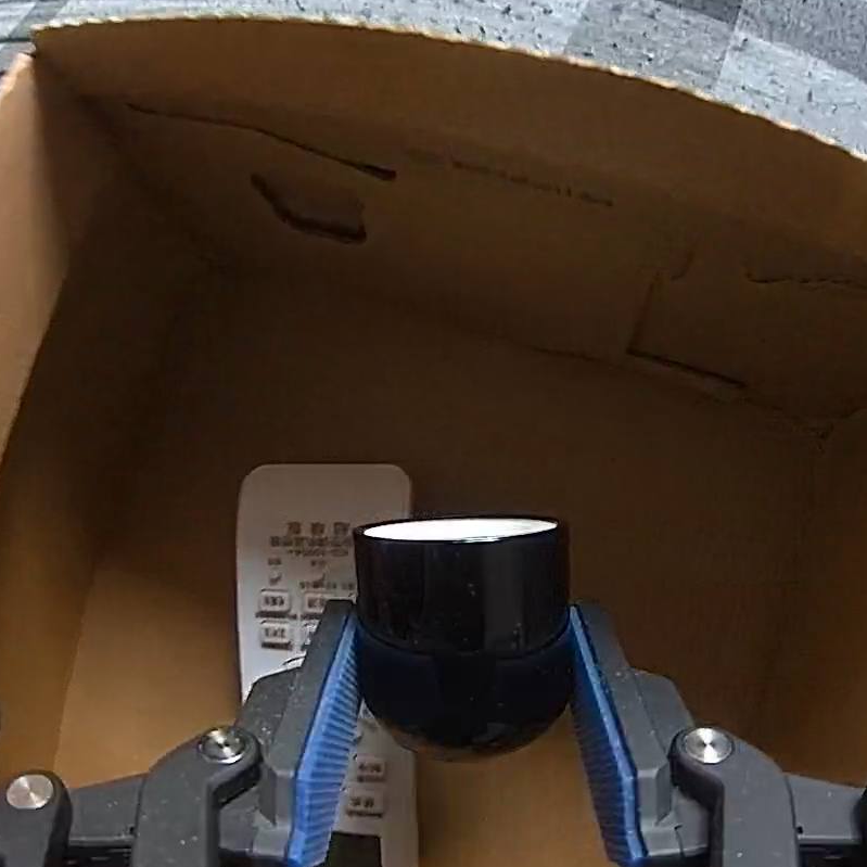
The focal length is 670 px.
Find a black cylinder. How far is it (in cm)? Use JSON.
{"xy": [463, 602], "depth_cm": 10.2}
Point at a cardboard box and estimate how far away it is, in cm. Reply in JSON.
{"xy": [794, 396], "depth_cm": 16.8}
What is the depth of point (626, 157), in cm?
10.1
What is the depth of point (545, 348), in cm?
19.0
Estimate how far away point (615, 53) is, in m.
0.20
